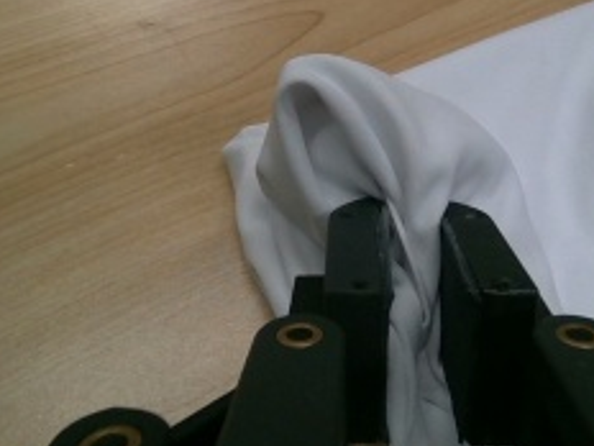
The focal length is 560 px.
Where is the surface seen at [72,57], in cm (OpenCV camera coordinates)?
(-5.4, -4.0, 14.0)

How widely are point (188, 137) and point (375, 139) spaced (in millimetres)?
52

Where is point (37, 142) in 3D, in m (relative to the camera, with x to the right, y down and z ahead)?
(-0.057, -0.018, 0.129)

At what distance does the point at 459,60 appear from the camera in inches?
5.62

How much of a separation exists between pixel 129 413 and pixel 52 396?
0.050 m

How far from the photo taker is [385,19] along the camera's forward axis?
6.02 inches

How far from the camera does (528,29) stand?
154 mm

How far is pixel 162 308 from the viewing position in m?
0.114

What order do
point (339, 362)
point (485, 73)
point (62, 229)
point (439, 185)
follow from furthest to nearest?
1. point (485, 73)
2. point (62, 229)
3. point (439, 185)
4. point (339, 362)

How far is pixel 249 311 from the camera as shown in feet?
0.375

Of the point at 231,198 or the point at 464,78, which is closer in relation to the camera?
the point at 231,198

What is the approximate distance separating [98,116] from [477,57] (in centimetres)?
9.7

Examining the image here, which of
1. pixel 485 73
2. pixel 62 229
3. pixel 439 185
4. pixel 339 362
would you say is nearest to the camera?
pixel 339 362

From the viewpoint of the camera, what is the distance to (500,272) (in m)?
0.076

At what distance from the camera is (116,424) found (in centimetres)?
6.3

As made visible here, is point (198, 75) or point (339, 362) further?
point (198, 75)

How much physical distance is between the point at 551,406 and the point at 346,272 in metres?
0.032

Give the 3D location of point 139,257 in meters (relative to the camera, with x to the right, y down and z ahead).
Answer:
(-0.032, 0.007, 0.119)

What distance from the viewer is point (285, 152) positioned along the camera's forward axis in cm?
10.2

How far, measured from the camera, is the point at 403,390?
0.085m

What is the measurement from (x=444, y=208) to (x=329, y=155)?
0.023 m

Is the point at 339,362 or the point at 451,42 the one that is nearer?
the point at 339,362
